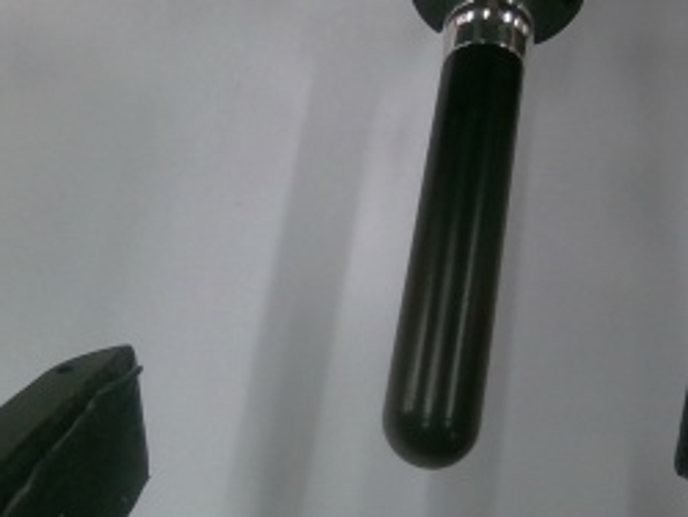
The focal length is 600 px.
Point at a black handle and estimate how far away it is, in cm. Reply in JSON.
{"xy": [436, 397], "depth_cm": 9.9}
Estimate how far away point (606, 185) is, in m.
0.175
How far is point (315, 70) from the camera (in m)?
0.187
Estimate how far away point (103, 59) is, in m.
0.188
